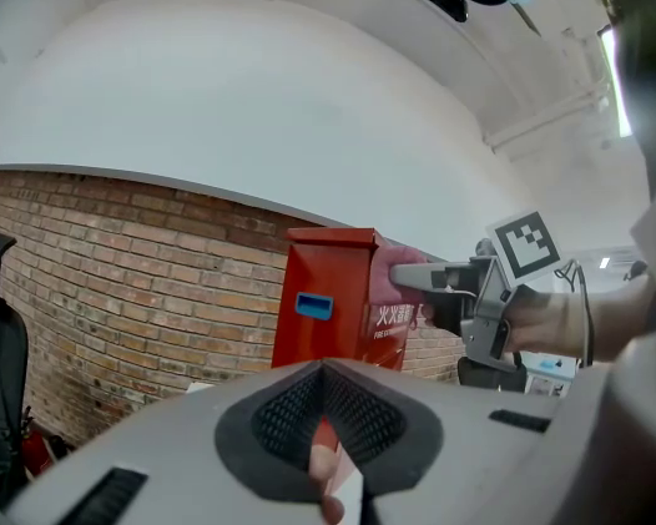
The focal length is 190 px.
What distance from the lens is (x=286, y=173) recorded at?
60.2 cm

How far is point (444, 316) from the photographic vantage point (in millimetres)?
217

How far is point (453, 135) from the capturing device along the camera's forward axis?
108.9 centimetres

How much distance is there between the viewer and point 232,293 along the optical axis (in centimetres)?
63.5

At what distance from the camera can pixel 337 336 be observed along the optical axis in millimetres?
277

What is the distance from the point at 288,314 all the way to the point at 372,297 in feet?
0.568

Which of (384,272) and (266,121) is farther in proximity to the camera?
(266,121)

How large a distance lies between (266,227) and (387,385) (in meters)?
0.708

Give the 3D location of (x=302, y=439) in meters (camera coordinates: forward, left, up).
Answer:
(0.076, 0.013, -0.094)

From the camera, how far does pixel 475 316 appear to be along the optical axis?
0.157 metres

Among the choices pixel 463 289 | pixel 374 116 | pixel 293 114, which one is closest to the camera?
pixel 463 289

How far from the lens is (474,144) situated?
123.9 centimetres

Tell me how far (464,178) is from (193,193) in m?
1.524

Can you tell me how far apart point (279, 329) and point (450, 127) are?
169.0 centimetres

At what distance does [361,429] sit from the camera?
0.070 meters

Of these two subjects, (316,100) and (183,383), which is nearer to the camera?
(183,383)

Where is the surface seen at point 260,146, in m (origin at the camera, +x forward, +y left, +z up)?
(0.572, 0.231, 0.403)

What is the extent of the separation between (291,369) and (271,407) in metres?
0.032

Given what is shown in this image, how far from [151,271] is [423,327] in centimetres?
131.4

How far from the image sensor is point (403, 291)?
0.764 ft

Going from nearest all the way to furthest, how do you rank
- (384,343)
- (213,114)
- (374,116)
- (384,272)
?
(384,272), (384,343), (213,114), (374,116)

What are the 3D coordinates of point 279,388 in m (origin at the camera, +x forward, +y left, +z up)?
(0.074, 0.021, -0.057)

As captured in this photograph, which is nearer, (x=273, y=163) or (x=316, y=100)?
(x=273, y=163)
